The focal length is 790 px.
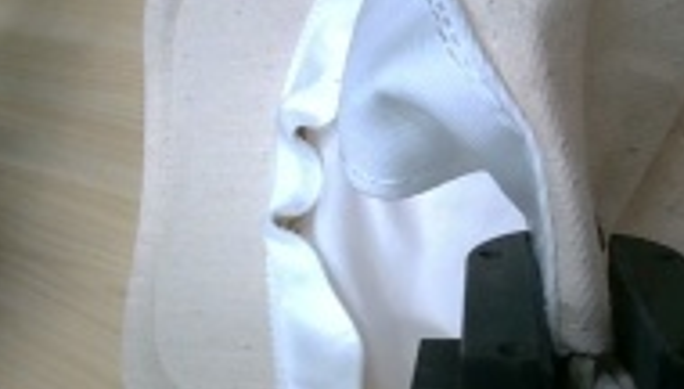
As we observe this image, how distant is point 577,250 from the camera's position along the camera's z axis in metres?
0.085

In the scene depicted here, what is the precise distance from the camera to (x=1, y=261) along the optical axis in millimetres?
402

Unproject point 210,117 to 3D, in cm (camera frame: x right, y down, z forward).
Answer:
(-4.4, -2.6, 28.9)

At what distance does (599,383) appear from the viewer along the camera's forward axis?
0.079 meters

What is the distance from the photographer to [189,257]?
0.298 m

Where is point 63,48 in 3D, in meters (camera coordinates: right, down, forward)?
(-0.116, -0.061, 0.370)

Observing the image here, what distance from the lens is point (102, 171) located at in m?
0.353

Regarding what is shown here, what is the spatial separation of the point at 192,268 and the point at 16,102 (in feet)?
0.487

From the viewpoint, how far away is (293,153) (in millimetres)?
258

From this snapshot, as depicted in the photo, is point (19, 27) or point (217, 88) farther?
point (19, 27)

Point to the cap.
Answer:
[660,34]

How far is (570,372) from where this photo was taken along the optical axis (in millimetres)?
83

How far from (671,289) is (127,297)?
0.269 meters

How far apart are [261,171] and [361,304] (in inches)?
2.49

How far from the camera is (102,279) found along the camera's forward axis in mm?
353

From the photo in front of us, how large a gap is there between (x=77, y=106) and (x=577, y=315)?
0.315 metres

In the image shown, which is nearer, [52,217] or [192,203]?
[192,203]

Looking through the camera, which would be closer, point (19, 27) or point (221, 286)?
point (221, 286)
